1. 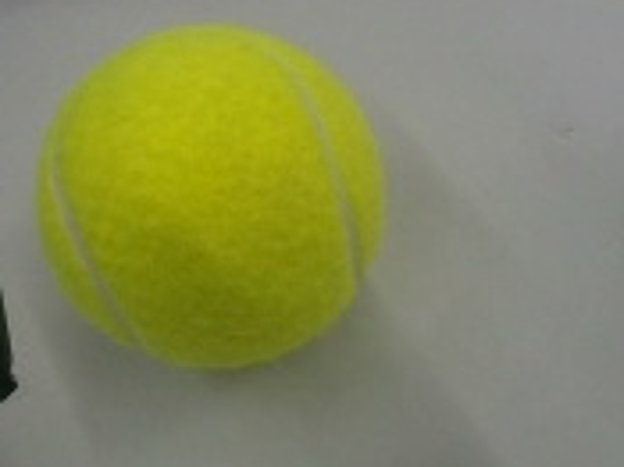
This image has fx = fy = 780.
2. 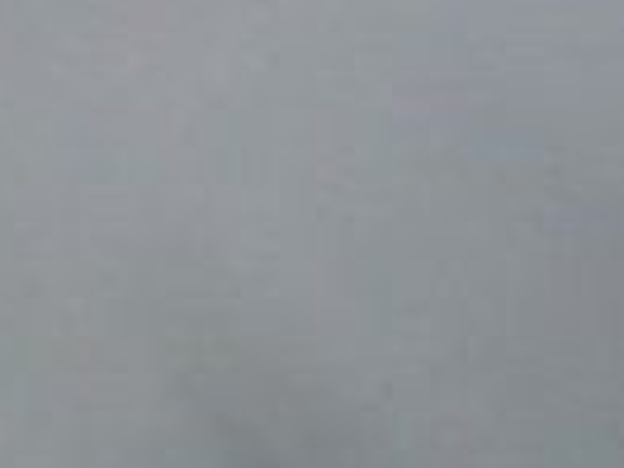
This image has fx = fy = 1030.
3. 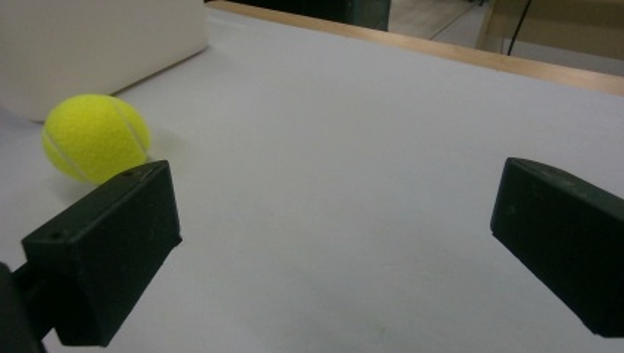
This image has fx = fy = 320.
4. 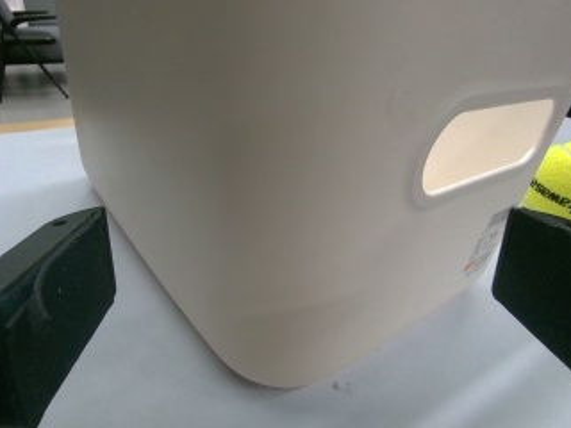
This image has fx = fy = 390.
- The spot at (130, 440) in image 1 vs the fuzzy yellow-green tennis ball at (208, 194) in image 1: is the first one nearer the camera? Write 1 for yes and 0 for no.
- 0
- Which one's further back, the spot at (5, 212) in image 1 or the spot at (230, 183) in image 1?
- the spot at (5, 212) in image 1
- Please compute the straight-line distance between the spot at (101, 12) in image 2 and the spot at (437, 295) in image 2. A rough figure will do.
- 12 cm
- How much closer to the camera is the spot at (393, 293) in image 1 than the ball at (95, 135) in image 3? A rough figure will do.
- 3 cm
